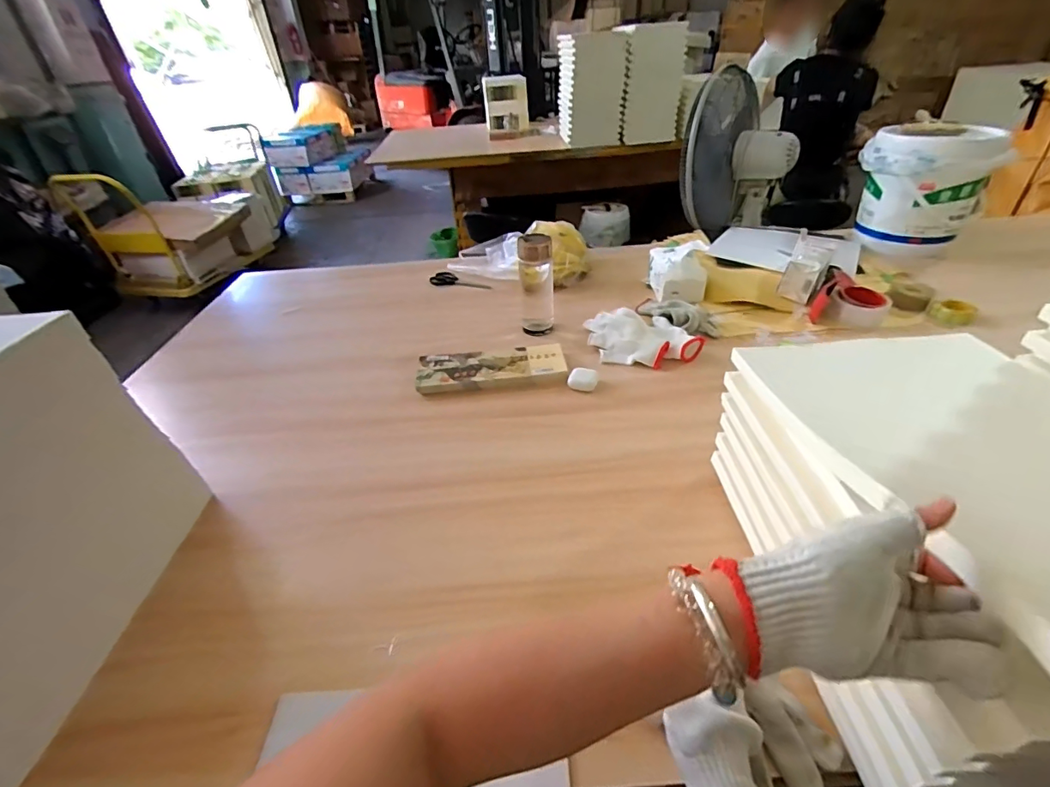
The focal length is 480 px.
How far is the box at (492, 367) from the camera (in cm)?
86.8
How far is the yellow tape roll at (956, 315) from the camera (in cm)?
92.7
